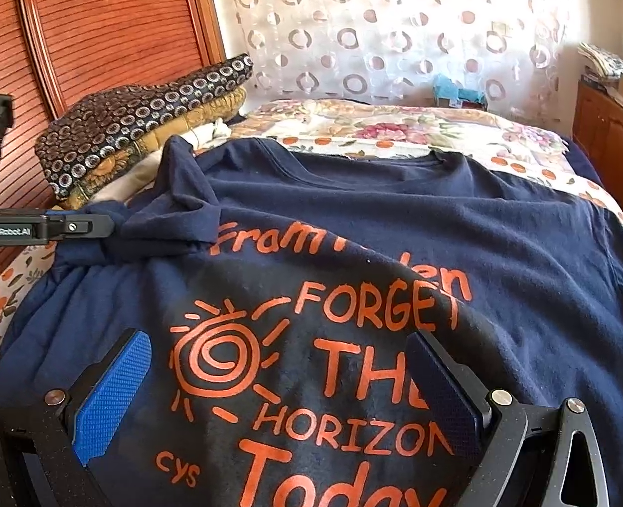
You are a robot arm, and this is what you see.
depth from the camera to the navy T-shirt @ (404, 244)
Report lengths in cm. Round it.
22 cm or so.
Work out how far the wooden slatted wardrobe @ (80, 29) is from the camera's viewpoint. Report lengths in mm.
That's 579 mm.
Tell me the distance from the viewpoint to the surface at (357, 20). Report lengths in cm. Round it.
About 152 cm from the camera.
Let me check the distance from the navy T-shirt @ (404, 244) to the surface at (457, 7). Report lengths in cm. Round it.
My estimate is 190 cm.
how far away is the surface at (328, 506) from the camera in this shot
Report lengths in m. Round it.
Somewhere near 0.10 m.
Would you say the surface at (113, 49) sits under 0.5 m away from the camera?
no
